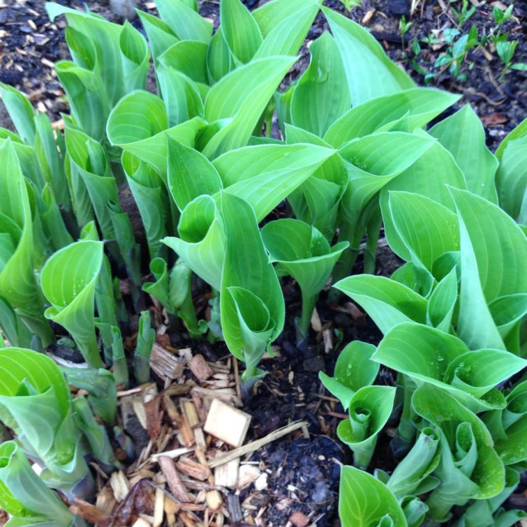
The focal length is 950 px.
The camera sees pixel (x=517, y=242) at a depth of 65.3 centimeters.
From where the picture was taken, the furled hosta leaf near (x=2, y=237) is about 67.9 centimeters away.
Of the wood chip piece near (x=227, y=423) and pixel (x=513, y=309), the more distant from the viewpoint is the wood chip piece near (x=227, y=423).
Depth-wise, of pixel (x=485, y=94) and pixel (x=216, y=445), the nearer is pixel (x=216, y=445).
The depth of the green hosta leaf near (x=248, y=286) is 69.5 centimeters.
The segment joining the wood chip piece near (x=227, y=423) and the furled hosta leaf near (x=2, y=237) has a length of 23.9 centimeters.
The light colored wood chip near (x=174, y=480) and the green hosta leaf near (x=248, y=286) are 18.1 centimeters apart.
